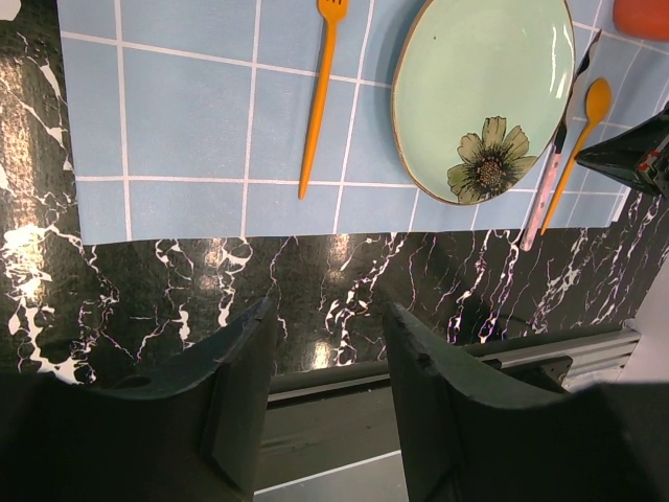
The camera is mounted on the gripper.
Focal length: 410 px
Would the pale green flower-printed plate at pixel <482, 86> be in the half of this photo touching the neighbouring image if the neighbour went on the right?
yes
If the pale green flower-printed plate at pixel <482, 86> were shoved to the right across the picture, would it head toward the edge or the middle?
the edge
